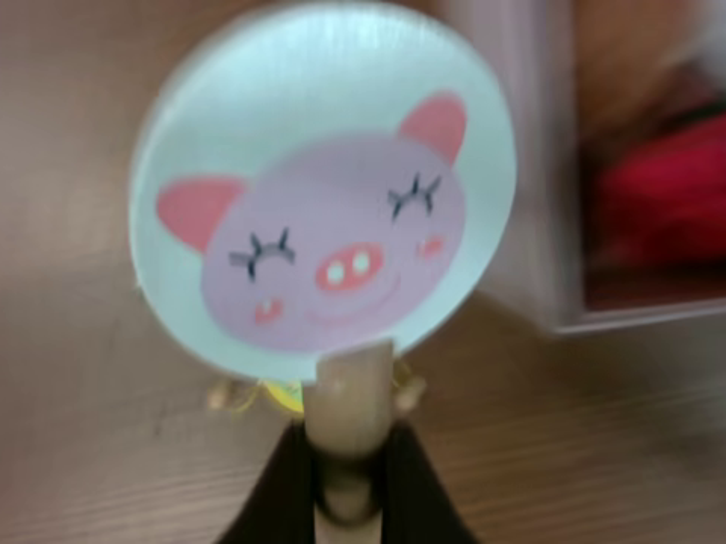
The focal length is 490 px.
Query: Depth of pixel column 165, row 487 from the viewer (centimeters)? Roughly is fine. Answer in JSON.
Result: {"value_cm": 25}
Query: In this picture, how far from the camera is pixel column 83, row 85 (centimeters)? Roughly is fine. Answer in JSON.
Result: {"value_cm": 22}
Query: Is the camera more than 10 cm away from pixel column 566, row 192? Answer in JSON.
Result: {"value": true}
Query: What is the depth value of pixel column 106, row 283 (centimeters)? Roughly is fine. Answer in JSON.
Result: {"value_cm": 23}
